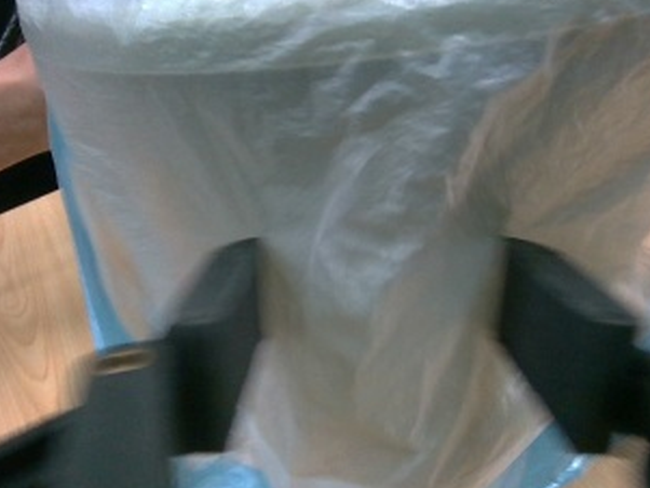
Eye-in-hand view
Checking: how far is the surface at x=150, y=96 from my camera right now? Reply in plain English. That's 3.3 in.
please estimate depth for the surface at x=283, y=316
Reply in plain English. The surface at x=283, y=316 sits about 3.8 in away.
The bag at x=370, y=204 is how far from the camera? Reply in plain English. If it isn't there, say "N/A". Maybe 3.3 in.
